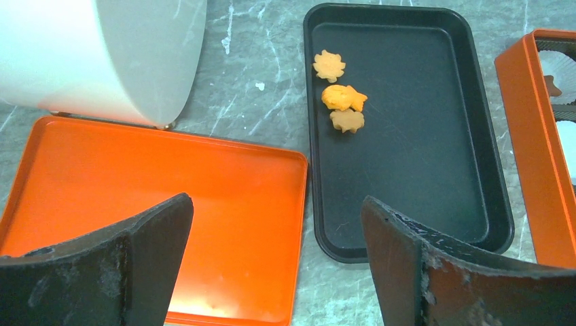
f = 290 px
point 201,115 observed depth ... 370 millimetres.
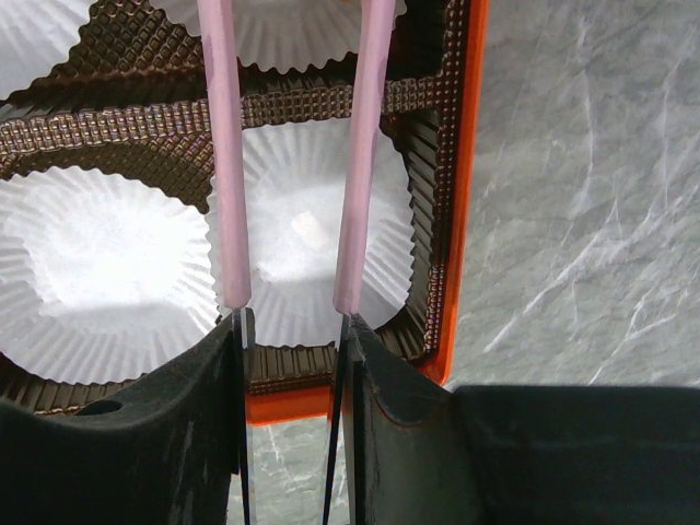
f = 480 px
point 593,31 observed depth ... 183 millimetres.
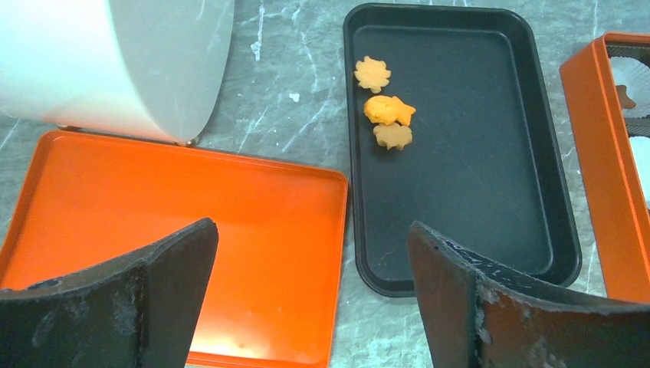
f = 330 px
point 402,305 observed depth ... 338 millimetres.
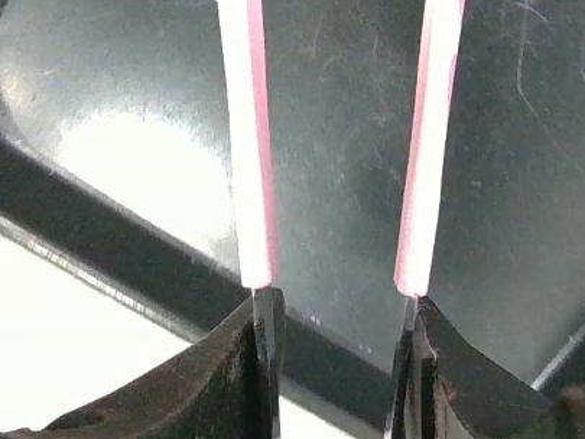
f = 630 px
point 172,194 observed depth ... 207 millimetres.
